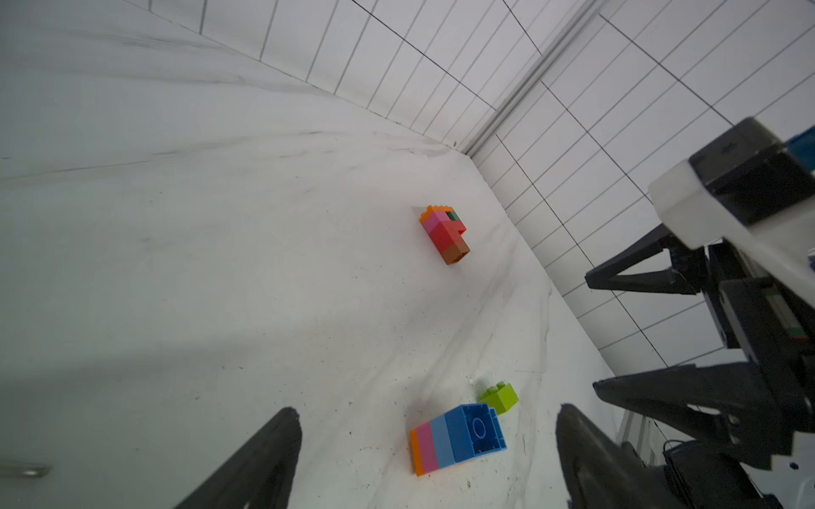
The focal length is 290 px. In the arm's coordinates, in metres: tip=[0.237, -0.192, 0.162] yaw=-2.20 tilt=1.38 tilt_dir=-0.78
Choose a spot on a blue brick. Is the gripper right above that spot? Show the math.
Blue brick: at (442, 446)
Going straight down, the gripper lands at: (271, 501)
Gap right in the image ≈ 0.101 m
Gap up in the image ≈ 0.036 m
Image right, in the arm's axes = (cos(yaw), sin(yaw)) = (cos(-2.20), sin(-2.20)) = (-0.589, -0.808)
Image up, in the arm's axes = (-sin(yaw), cos(yaw)) = (0.808, -0.589)
Move = gap right * image right + gap up * image up = 0.101 * (-0.589, -0.808) + 0.036 * (0.808, -0.589) = (-0.030, -0.103) m
Target = tip + move = (0.237, -0.192) + (-0.030, -0.103) = (0.207, -0.295) m
Distance to move = sqrt((-0.030)^2 + (-0.103)^2) = 0.107 m
Lined up (within 0.02 m)? 0.107 >= 0.02, so no
